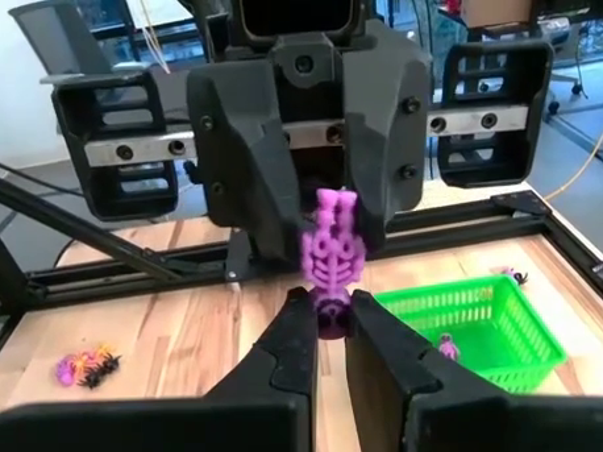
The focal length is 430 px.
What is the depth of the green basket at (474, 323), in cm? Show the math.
Real size ≈ 9.2 cm
Opposite edges: (456, 346), (510, 276)
Size in the image = √((510 - 456)² + (346 - 276)²) = 88 px
Distance from the camera = focal length × real size / size in the image = 430 × 9.2 / 88 = 45.0 cm
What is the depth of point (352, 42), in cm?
16.4
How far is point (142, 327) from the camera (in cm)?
53.7
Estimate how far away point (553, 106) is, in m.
2.86
